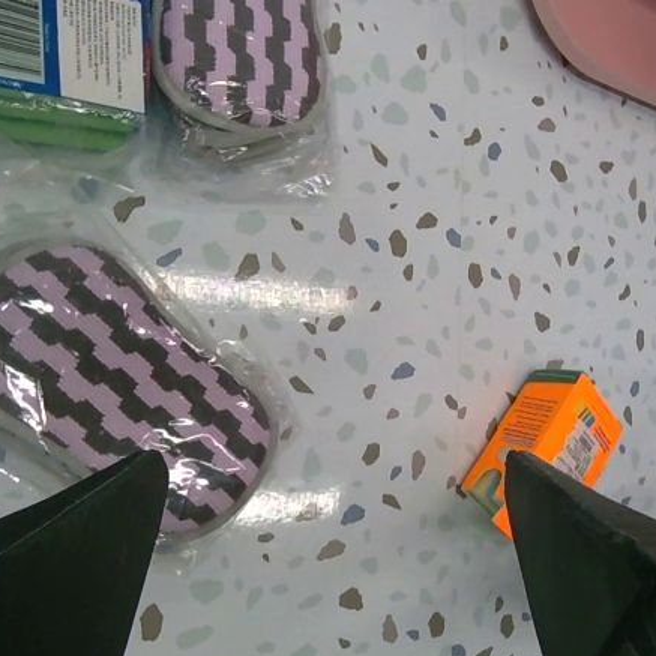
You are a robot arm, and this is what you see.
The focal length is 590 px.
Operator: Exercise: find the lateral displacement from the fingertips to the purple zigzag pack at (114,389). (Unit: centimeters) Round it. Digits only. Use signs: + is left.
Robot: 10
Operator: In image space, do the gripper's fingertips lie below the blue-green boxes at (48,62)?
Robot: yes
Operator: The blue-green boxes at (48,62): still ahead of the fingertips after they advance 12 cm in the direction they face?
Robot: yes
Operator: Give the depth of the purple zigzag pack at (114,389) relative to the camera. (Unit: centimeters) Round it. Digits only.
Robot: 26
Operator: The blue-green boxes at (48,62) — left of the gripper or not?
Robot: yes
